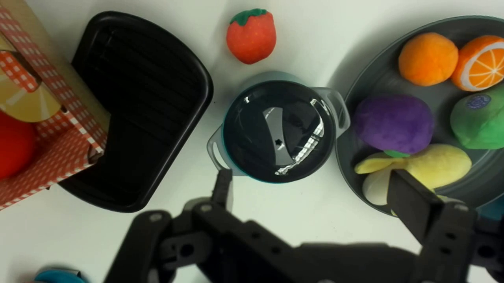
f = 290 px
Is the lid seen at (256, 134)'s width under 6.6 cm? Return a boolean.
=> false
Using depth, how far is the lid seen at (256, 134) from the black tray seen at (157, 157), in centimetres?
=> about 17.8 cm
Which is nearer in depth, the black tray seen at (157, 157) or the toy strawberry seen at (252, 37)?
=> the toy strawberry
